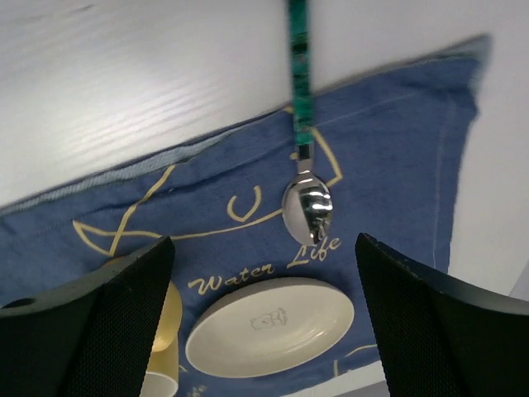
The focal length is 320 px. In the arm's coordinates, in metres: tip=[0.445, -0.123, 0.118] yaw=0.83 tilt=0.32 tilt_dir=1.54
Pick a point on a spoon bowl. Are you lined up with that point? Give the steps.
Spoon bowl: pixel (307, 209)
Spot straight below the gripper: (230, 143)
Offset right in the picture ≈ 0.056 m
Offset up in the picture ≈ -0.061 m
Picture right, in the arm's axes = (cos(yaw), sin(yaw)) = (cos(0.83), sin(0.83)) = (0.675, 0.738)
Picture up, in the arm's axes = (-sin(yaw), cos(yaw)) = (-0.738, 0.675)
Move = offset right × picture right + offset up × picture up = 0.056 × (0.675, 0.738) + (-0.061) × (-0.738, 0.675) = (0.083, 0.000) m
New position = tip + move = (0.445, -0.123) + (0.083, 0.000) = (0.528, -0.123) m
Distance to move = √(0.083² + 0.000²) = 0.083 m
Lined up (within 0.02 m)? 0.083 ≥ 0.02, so no
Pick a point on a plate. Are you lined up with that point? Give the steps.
Plate: pixel (272, 327)
Spot straight below the gripper: (230, 143)
Offset right in the picture ≈ 0.035 m
Offset up in the picture ≈ -0.269 m
Picture right, in the arm's axes = (cos(yaw), sin(yaw)) = (cos(0.83), sin(0.83)) = (0.675, 0.738)
Picture up, in the arm's axes = (-sin(yaw), cos(yaw)) = (-0.738, 0.675)
Move = offset right × picture right + offset up × picture up = 0.035 × (0.675, 0.738) + (-0.269) × (-0.738, 0.675) = (0.222, -0.156) m
New position = tip + move = (0.445, -0.123) + (0.222, -0.156) = (0.667, -0.279) m
Distance to move = √(0.222² + (-0.156)²) = 0.271 m
Lined up (within 0.02 m)? 0.271 ≥ 0.02, so no
